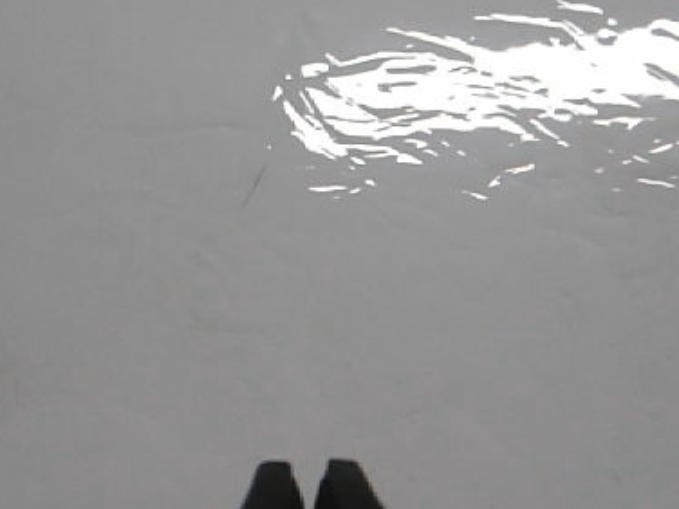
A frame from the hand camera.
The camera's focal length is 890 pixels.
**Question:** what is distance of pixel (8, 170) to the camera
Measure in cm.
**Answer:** 28 centimeters

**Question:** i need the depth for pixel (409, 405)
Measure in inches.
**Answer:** 10 inches

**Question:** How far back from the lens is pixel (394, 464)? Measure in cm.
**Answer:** 26 centimeters

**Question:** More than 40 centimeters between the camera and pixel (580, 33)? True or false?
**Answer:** false

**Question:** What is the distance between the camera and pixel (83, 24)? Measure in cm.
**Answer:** 30 centimeters

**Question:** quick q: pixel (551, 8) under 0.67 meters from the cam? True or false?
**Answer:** true

